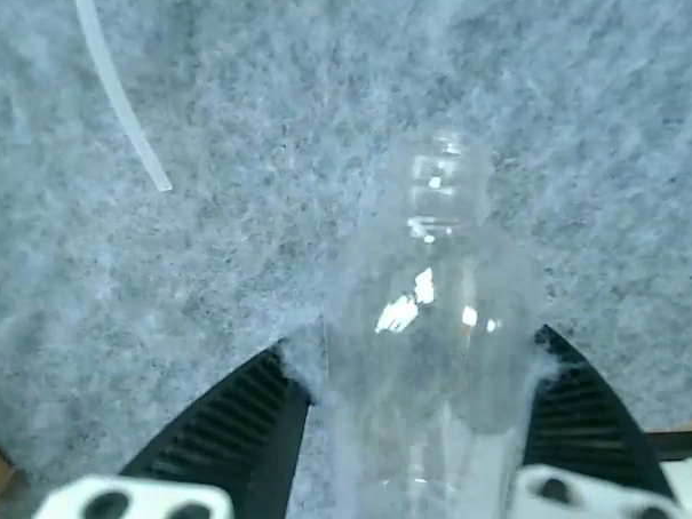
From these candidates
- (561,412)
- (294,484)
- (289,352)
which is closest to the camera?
(561,412)

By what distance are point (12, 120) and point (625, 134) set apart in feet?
0.42

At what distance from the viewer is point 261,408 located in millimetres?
101

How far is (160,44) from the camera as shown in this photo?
102mm

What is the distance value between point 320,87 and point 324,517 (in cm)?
13.2

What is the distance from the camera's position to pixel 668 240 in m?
0.12

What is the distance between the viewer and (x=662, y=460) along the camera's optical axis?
15.2cm

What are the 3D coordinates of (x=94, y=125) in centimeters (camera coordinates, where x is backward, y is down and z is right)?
(-10.9, -2.8, -5.3)

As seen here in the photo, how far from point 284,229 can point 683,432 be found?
0.13 meters

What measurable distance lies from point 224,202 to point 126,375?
0.192ft

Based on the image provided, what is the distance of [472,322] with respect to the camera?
0.11 m

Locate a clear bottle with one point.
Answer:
(434, 286)

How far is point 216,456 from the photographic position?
0.291 feet

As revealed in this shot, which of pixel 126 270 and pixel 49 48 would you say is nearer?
pixel 49 48

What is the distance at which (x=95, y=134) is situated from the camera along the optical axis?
0.11 m

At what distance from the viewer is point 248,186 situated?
0.379ft

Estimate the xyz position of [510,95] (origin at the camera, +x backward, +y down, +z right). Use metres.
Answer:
(-0.107, -0.034, 0.034)
